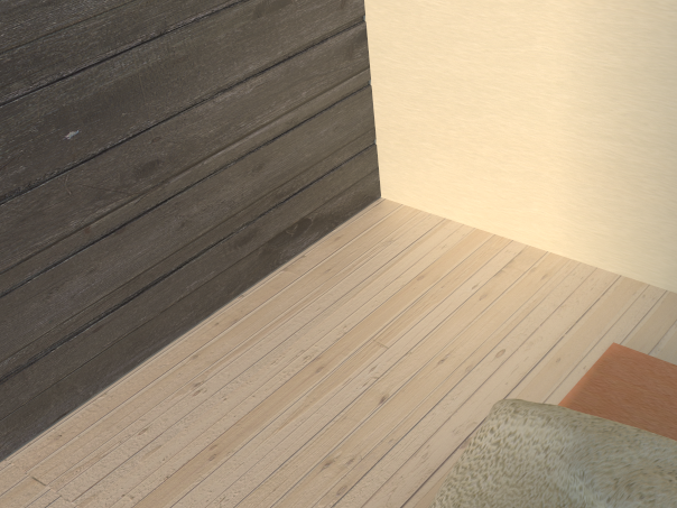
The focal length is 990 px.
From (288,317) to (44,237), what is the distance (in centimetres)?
46

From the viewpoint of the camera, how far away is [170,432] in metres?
1.53

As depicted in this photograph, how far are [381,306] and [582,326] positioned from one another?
35 centimetres

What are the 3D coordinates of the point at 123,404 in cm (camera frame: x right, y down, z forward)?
(-34, 24, 159)

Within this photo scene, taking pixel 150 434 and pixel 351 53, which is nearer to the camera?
pixel 150 434

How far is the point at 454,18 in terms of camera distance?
68.4 inches

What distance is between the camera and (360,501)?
4.47 feet

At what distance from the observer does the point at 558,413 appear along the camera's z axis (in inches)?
47.2

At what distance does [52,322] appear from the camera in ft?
4.96

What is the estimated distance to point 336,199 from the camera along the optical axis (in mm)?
1959

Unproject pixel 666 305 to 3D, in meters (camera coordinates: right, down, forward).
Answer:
(0.56, 0.09, 1.66)

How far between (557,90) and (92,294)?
2.70ft

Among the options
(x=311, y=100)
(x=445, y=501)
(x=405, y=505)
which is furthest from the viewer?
(x=311, y=100)

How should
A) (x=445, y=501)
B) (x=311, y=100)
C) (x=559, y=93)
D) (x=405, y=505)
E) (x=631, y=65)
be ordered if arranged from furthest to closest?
(x=311, y=100) → (x=559, y=93) → (x=631, y=65) → (x=405, y=505) → (x=445, y=501)

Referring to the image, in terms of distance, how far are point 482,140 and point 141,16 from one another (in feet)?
2.15

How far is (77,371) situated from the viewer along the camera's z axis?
1577mm

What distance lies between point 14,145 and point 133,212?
0.78 feet

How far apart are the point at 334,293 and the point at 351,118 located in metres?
0.35

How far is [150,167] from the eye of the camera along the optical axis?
5.16ft

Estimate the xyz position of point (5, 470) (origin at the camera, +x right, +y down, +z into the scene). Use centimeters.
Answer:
(-49, 32, 149)

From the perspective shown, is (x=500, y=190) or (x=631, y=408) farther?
(x=500, y=190)

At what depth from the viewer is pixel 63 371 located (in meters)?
1.55

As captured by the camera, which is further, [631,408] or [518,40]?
[518,40]
